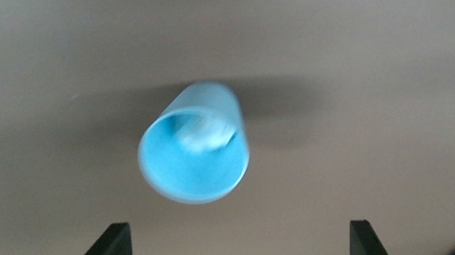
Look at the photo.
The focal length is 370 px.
<question>would 40 cm of forward travel leave the gripper short of the cup at (194, 149)</question>
<answer>nope</answer>
<question>To center the gripper on the cup at (194, 149), go left or right?</question>
<answer>left</answer>
